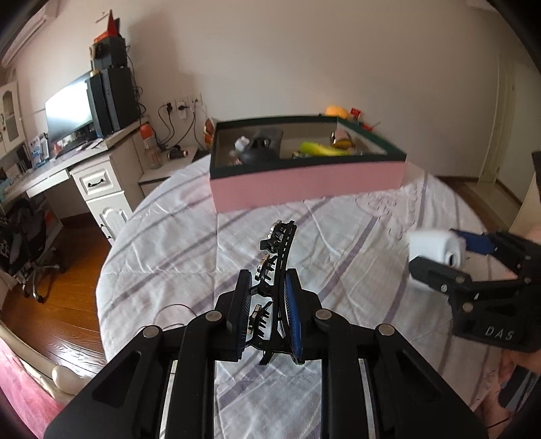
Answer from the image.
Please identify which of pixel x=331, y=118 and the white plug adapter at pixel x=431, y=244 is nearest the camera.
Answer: The white plug adapter at pixel x=431, y=244 is closest.
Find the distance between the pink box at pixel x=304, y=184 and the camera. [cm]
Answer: Estimated at 25 centimetres.
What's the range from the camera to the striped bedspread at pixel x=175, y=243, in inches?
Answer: It's 8 inches away.
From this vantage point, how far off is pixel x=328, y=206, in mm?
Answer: Pixel x=328, y=206 sits about 248 millimetres away.
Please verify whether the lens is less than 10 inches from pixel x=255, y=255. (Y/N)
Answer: Y
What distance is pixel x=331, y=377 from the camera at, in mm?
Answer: Close to 45 millimetres.
